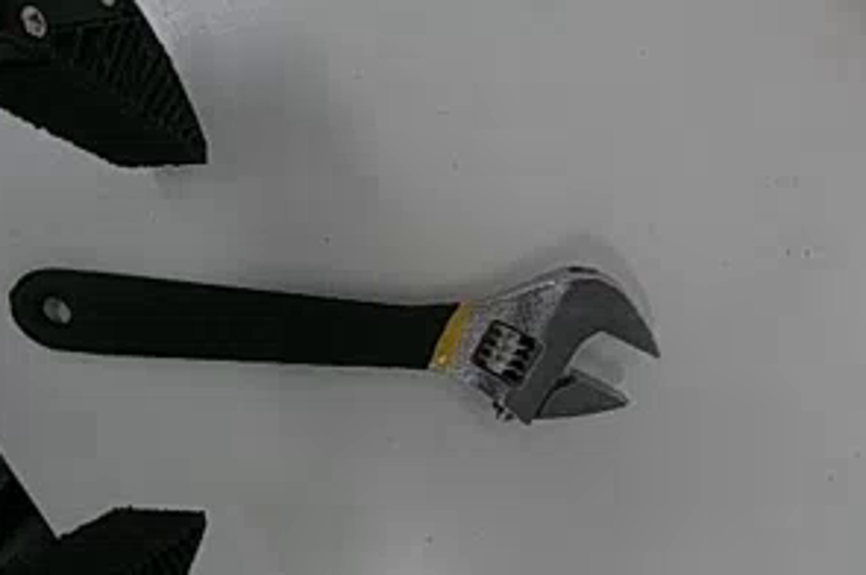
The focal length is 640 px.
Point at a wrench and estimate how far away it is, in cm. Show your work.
Pixel: (500, 341)
Opposite edges: (51, 347), (656, 344)
Size in the image = √((656 − 51)² + (347 − 344)²) = 605 px
True size ≈ 18.4 cm
Distance = focal length × true size ÷ size in the image = 640 × 18.4 ÷ 605 = 19.5 cm
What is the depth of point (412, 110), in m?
0.179
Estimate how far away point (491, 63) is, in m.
0.176
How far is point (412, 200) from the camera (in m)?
0.187
